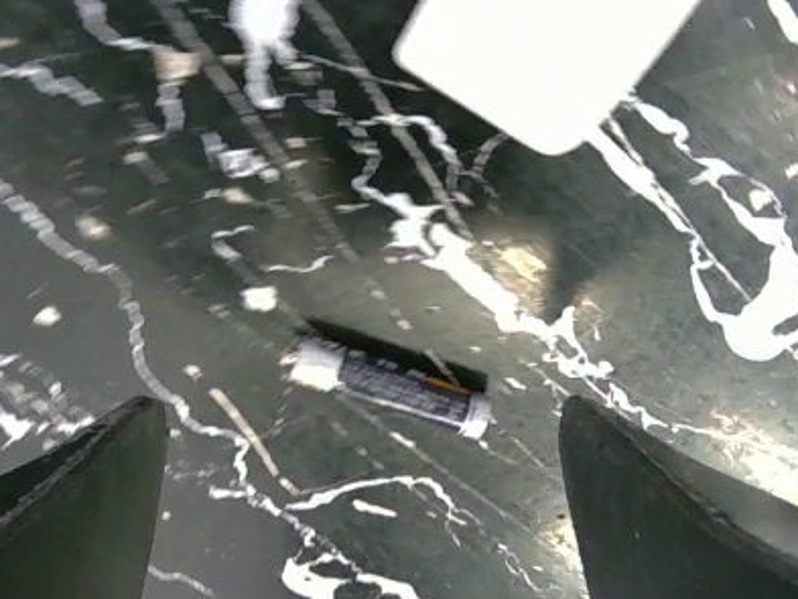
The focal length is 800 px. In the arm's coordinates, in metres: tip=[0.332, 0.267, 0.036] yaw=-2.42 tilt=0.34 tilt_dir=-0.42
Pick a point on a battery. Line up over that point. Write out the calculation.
Battery: pixel (323, 364)
Spot straight below the gripper: (383, 354)
Offset right in the picture: about -0.013 m
Offset up in the picture: about -0.001 m
Picture right, in the arm's axes = (cos(yaw), sin(yaw)) = (cos(-2.42), sin(-2.42)) = (-0.751, -0.661)
Picture up, in the arm's axes = (-sin(yaw), cos(yaw)) = (0.661, -0.751)
Move = offset right * picture right + offset up * picture up = -0.013 * (-0.751, -0.661) + (-0.001) * (0.661, -0.751) = (0.009, 0.009) m
Target = tip + move = (0.332, 0.267) + (0.009, 0.009) = (0.341, 0.276) m
Distance to move = sqrt(0.009^2 + 0.009^2) = 0.013 m
Already lined up (within 0.02 m)? 0.013 < 0.02, so yes
